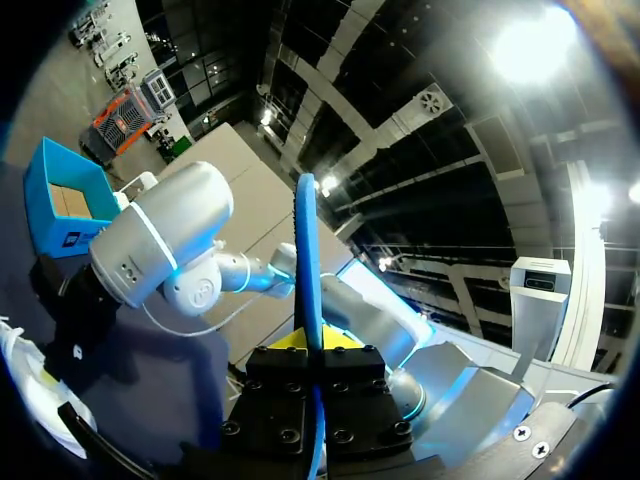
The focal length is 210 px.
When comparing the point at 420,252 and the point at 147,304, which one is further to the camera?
the point at 420,252

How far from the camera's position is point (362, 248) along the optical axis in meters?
8.744

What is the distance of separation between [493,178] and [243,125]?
9.728 m

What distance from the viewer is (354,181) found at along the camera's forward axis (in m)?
6.992

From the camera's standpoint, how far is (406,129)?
4.434m

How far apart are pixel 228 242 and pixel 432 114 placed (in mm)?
4925

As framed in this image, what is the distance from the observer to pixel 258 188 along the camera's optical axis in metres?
2.220

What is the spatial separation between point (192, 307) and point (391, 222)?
7251 mm

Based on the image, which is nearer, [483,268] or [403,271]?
[483,268]

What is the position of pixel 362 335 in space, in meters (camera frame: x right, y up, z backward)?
(0.074, -0.151, -0.326)

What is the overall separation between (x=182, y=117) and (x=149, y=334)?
8.926 meters

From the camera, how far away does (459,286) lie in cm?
601.8

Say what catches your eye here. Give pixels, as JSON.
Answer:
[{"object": "insole", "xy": [305, 256]}]

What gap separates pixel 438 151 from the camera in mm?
4269

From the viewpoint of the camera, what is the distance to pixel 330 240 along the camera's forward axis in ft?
7.294

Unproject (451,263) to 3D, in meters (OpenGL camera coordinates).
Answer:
(4.332, -0.596, -5.879)

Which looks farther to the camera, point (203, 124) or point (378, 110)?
point (203, 124)

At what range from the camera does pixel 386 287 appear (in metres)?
1.843
